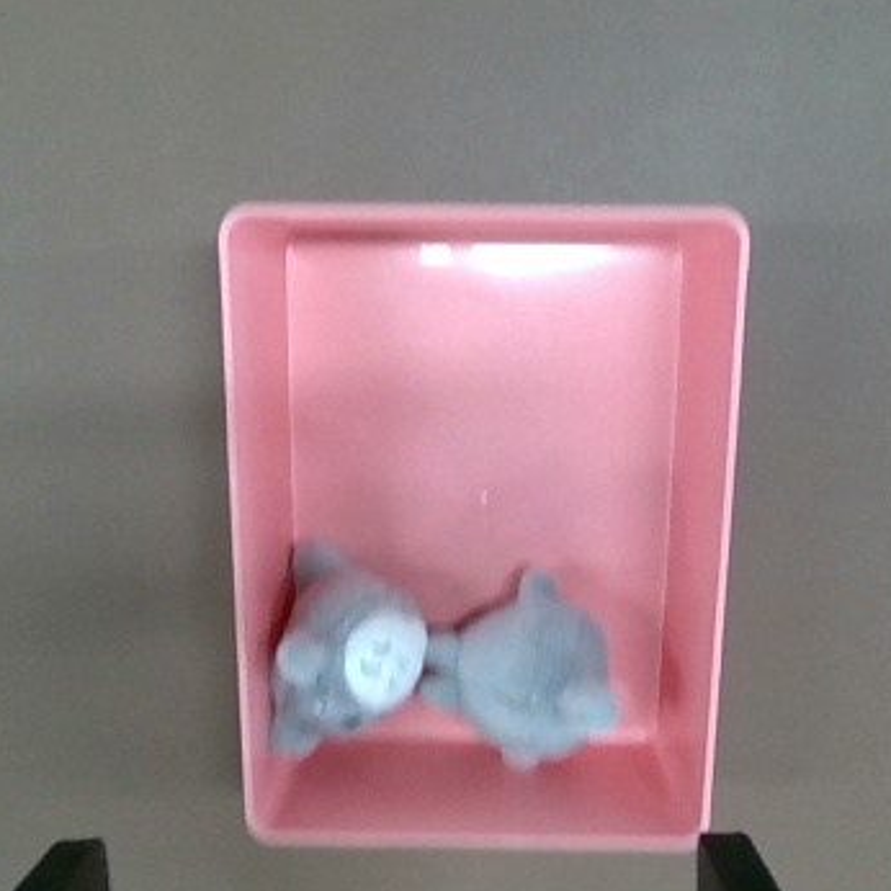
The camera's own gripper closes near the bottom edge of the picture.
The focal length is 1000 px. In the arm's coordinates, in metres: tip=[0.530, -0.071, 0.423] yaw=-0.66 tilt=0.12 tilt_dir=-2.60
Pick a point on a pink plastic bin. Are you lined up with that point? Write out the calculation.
Pink plastic bin: at (477, 395)
Where the gripper would land: (475, 429)
Gap right in the image: about 0.002 m
Gap up in the image: about 0.019 m
Image right, in the arm's axes = (cos(yaw), sin(yaw)) = (cos(-0.66), sin(-0.66)) = (0.790, -0.613)
Image up, in the arm's axes = (-sin(yaw), cos(yaw)) = (0.613, 0.790)
Move = gap right * image right + gap up * image up = 0.002 * (0.790, -0.613) + 0.019 * (0.613, 0.790) = (0.013, 0.014) m
Target = tip + move = (0.530, -0.071) + (0.013, 0.014) = (0.543, -0.057) m
Distance to move = sqrt(0.013^2 + 0.014^2) = 0.019 m
Lined up (within 0.02 m)? 0.019 < 0.02, so yes
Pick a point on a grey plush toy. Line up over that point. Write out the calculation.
Grey plush toy: at (524, 673)
Where the gripper would land: (475, 429)
Gap right in the image: about 0.027 m
Gap up in the image: about -0.122 m
Image right, in the arm's axes = (cos(yaw), sin(yaw)) = (cos(-0.66), sin(-0.66)) = (0.790, -0.613)
Image up, in the arm's axes = (-sin(yaw), cos(yaw)) = (0.613, 0.790)
Move = gap right * image right + gap up * image up = 0.027 * (0.790, -0.613) + (-0.122) * (0.613, 0.790) = (-0.053, -0.113) m
Target = tip + move = (0.530, -0.071) + (-0.053, -0.113) = (0.477, -0.184) m
Distance to move = sqrt((-0.053)^2 + (-0.113)^2) = 0.125 m
Already lined up (within 0.02 m)? 0.125 >= 0.02, so no
